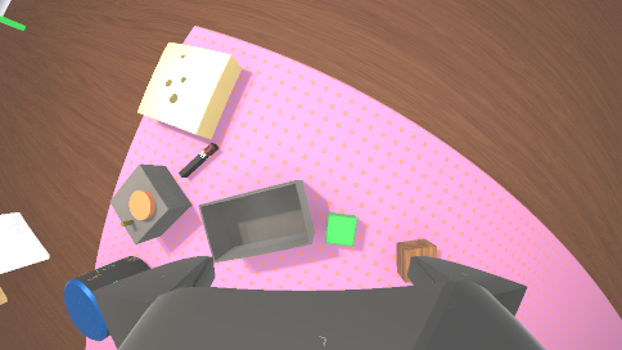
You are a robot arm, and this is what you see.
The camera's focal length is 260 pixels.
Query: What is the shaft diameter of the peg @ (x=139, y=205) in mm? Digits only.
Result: 30
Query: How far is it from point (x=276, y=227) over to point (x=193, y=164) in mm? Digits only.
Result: 112
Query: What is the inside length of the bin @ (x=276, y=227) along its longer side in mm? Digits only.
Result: 87
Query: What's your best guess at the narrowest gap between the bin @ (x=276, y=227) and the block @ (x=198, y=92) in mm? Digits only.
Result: 68
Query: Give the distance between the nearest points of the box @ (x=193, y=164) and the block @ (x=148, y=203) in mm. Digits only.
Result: 15
